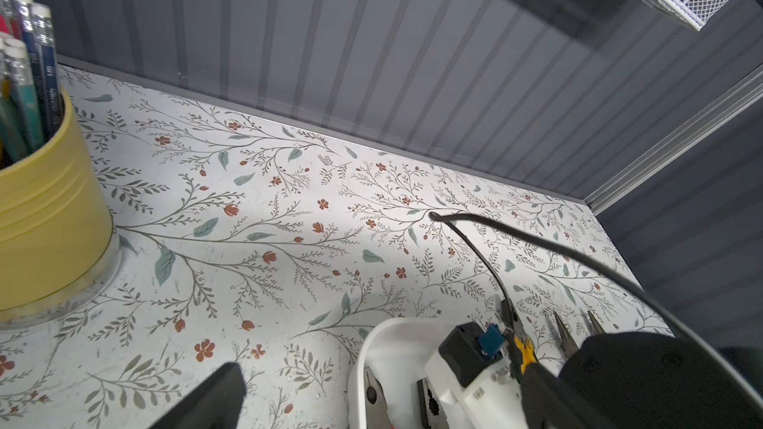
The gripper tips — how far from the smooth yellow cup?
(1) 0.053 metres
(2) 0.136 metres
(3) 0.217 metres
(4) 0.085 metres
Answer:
(3)
